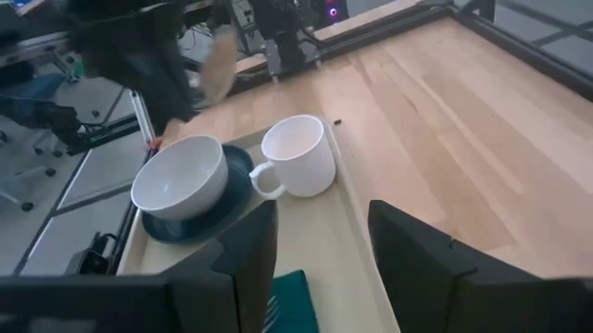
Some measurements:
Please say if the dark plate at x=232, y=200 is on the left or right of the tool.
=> Left
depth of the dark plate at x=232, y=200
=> ~45.5 centimeters
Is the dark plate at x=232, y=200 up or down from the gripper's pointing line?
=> Down
